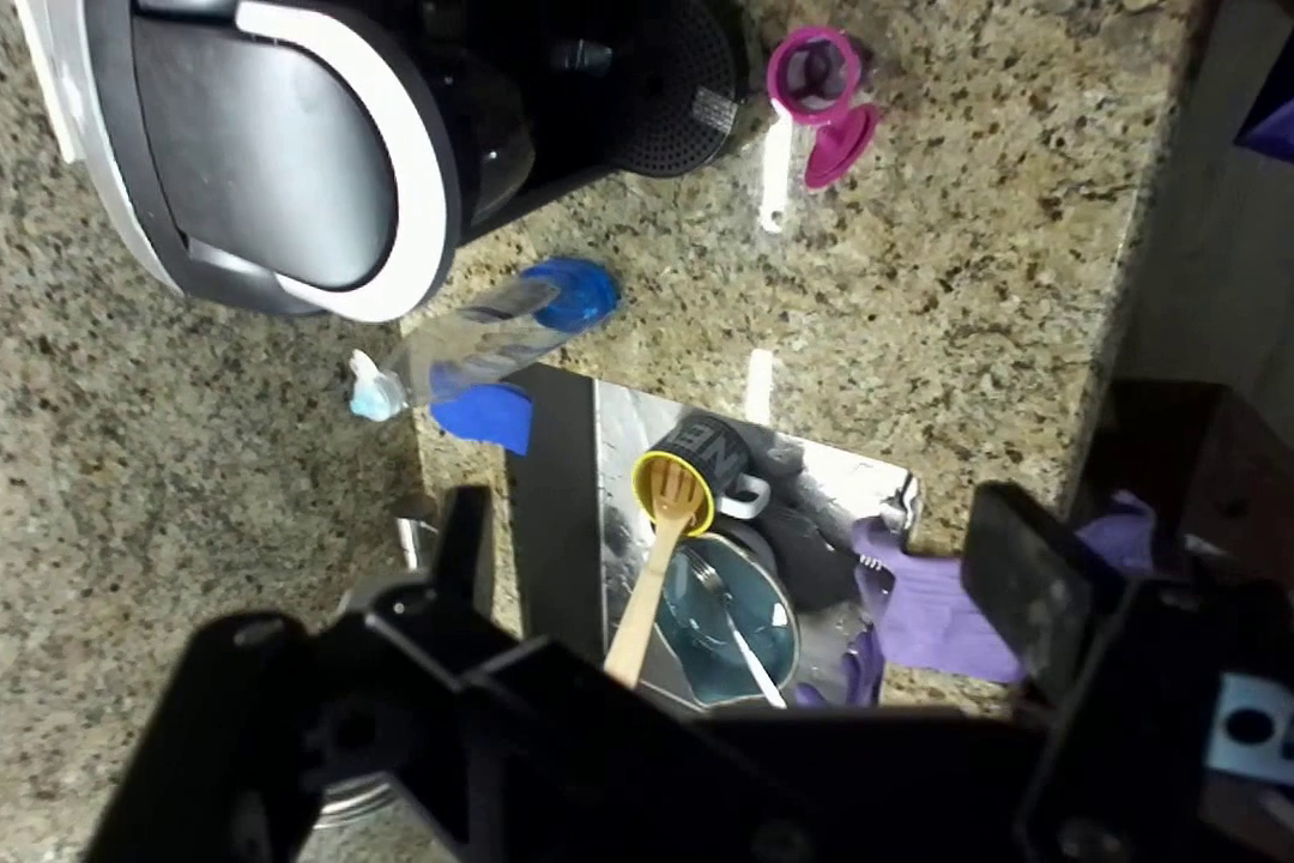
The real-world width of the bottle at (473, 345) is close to 59 millimetres.
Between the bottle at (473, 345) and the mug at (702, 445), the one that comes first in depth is the bottle.
